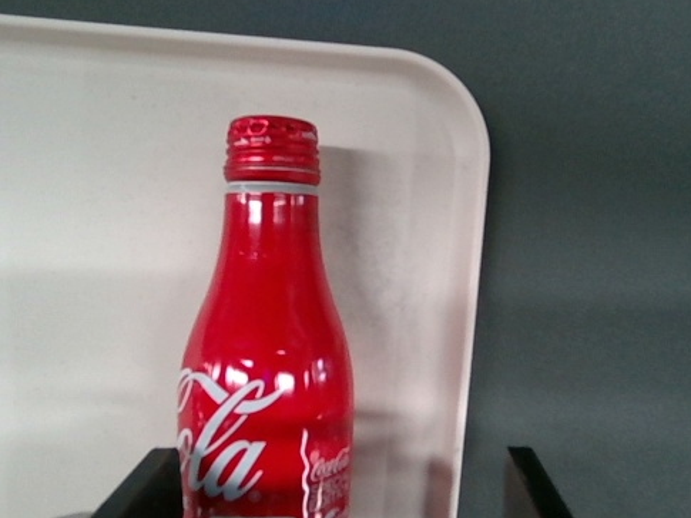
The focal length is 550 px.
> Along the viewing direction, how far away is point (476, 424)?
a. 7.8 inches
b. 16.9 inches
a
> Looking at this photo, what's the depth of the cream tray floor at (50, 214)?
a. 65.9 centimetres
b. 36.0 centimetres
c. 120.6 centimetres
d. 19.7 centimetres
d
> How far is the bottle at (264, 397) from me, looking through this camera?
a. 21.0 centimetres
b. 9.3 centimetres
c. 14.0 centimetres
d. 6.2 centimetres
c
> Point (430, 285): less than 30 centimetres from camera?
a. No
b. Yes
b
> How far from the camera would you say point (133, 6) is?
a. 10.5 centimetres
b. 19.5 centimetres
b
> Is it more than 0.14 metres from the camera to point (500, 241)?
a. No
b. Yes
b
